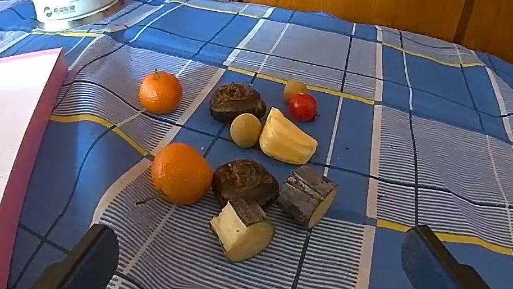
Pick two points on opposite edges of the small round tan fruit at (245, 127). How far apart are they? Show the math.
Actual size ≈ 2.8 cm
Endpoints: (240, 146), (250, 113)
Apparent size = √((250 - 240)² + (146 - 113)²) = 34 px
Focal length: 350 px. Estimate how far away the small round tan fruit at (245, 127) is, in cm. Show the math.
Distance from the camera = focal length · actual size / apparent size = 350 · 2.8 / 34 = 28.8 cm
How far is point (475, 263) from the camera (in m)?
0.20
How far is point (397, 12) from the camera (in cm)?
52.4
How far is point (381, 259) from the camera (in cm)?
20.8
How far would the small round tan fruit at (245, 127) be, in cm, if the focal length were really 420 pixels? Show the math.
Distance from the camera = focal length · actual size / apparent size = 420 · 2.8 / 34 = 34.6 cm
